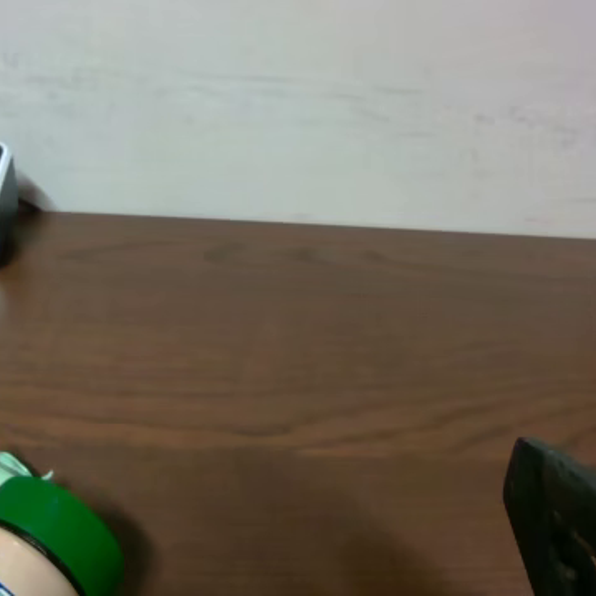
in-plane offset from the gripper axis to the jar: 69 mm to the left; 93 mm down.
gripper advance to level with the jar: 67 mm.
